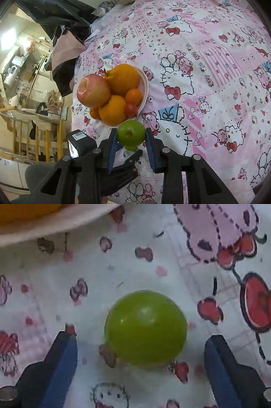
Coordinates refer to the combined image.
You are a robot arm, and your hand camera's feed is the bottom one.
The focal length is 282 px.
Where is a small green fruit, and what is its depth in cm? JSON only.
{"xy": [146, 328], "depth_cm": 10.4}
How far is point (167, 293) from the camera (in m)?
0.132
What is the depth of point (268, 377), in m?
0.123
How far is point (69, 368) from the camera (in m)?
0.103
